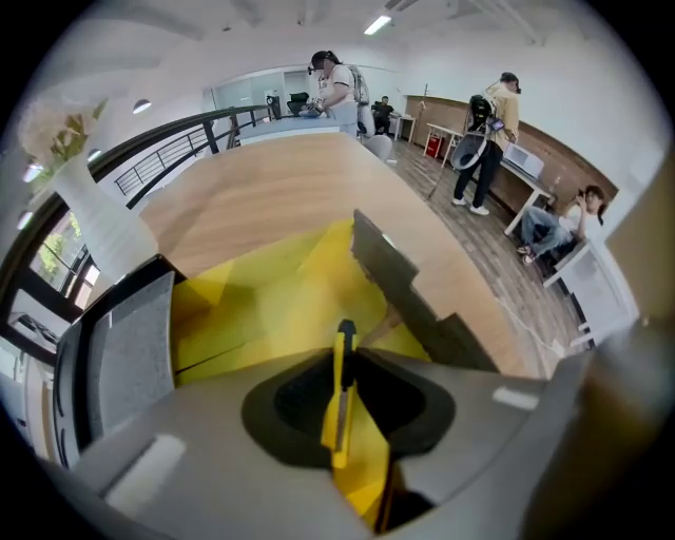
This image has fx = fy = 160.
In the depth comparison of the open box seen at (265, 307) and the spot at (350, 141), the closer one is the open box seen at (265, 307).
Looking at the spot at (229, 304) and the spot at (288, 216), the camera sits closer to the spot at (229, 304).
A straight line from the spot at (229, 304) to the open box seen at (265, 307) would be 39 mm long.
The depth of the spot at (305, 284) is 159 mm.
